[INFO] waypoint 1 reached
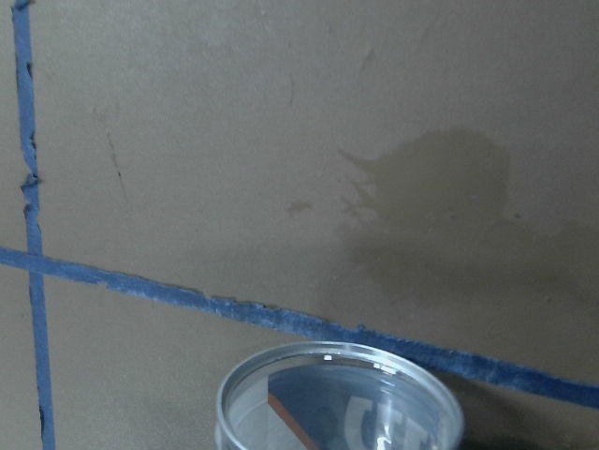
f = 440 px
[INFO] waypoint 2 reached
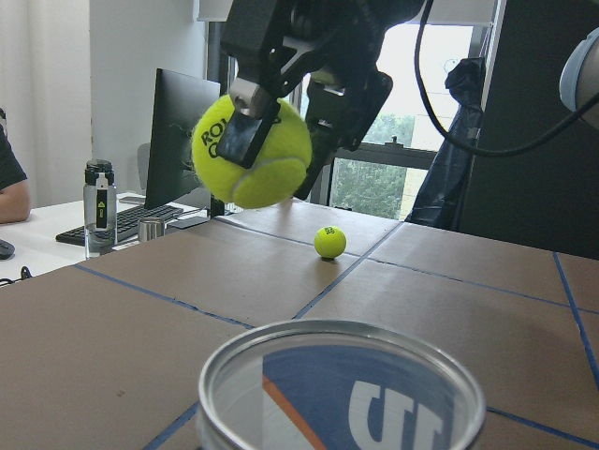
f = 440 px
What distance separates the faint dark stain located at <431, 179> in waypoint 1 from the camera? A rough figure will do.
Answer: The depth is 6in.
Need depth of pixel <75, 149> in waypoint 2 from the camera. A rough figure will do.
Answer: Approximately 86in.
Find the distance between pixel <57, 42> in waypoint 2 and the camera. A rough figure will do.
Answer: 82in or so.
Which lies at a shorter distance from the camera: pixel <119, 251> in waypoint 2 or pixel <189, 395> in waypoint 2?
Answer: The nearer one is pixel <189, 395> in waypoint 2.
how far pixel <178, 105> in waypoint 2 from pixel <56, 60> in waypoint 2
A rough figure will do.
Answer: 58in or so.
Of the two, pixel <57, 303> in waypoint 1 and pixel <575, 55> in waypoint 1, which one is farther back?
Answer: Looks like pixel <57, 303> in waypoint 1.
